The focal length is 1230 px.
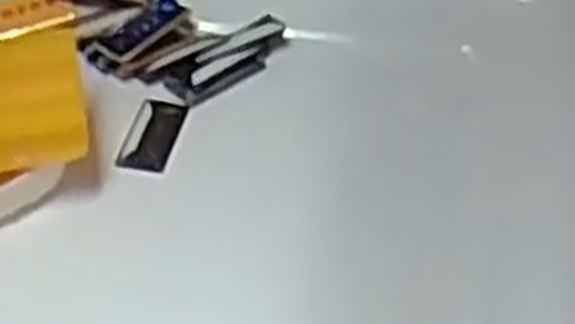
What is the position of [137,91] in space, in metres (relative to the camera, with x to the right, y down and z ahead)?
(-0.083, -0.039, 0.681)

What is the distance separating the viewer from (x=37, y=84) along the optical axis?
22.28 inches

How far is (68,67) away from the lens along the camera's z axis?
0.581m

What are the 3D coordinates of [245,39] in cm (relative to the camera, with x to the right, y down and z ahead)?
(-2.3, -6.8, 68.4)

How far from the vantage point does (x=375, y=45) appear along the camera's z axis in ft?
2.313

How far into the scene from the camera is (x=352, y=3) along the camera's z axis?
717 millimetres

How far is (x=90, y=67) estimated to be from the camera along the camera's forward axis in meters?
0.687

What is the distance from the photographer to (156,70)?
67.7 cm

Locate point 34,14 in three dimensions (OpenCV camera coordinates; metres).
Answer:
(-0.148, -0.086, 0.716)

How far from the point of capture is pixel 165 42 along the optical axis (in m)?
0.679

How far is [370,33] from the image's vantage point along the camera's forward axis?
2.337 ft

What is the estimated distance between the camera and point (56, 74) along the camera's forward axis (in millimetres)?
573
